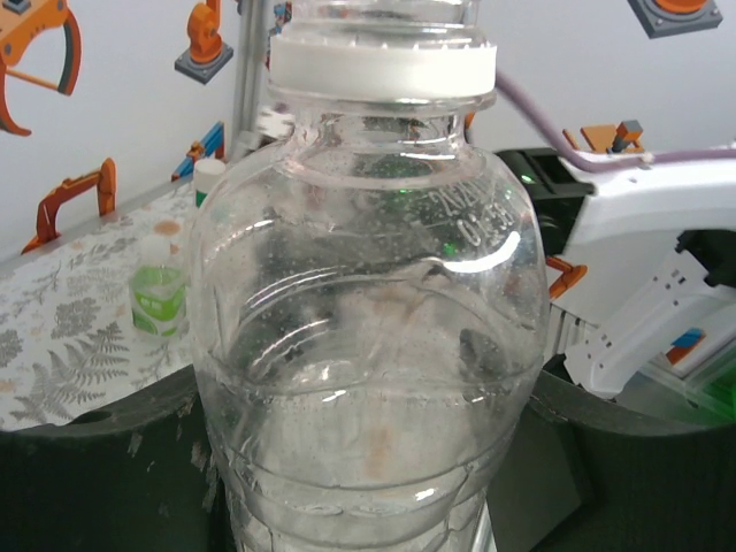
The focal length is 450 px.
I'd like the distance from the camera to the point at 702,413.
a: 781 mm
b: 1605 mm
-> a
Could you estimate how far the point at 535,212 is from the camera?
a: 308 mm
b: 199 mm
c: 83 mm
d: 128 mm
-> a
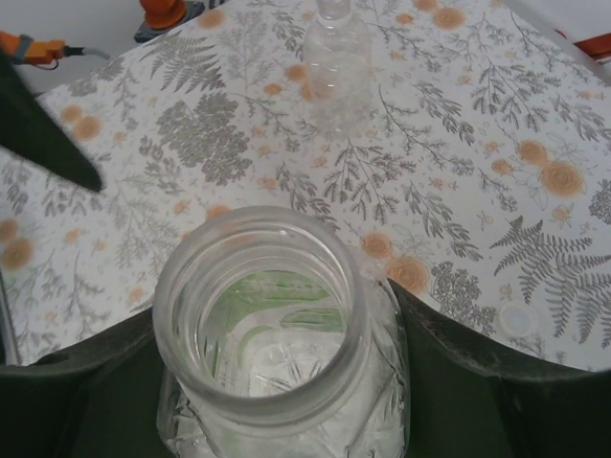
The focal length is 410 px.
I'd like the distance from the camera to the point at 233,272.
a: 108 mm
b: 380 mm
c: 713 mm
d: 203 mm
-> a
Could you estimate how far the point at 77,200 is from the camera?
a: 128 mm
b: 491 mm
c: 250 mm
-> b
